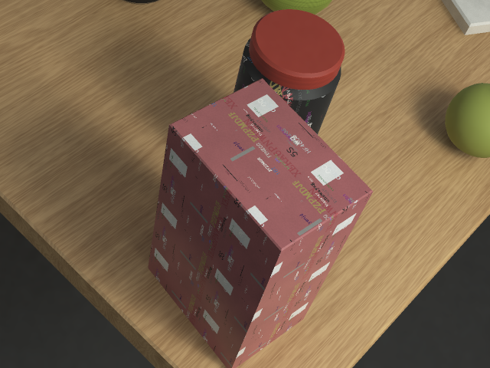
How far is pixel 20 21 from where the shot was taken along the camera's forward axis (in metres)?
0.652

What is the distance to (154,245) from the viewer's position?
1.665 ft

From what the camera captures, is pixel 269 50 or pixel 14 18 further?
pixel 14 18

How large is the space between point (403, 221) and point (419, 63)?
0.597 feet

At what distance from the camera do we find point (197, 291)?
19.05 inches

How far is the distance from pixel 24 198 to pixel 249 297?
0.694 ft

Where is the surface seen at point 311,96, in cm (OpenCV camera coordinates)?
(4.2, -5.6, 48.8)

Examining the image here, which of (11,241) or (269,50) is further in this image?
(11,241)

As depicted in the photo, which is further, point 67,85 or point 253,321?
point 67,85

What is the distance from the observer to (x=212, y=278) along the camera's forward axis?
0.457 meters

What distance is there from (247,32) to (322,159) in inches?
12.16

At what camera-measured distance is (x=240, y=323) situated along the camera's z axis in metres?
0.455

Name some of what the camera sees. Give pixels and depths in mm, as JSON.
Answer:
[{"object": "box", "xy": [249, 219], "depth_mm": 386}]

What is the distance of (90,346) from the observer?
3.855 ft

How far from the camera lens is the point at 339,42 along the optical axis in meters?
0.495

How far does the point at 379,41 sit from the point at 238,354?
36.1 cm

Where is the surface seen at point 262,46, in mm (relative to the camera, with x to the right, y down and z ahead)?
(11, -87, 480)

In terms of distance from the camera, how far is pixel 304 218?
38.8 centimetres
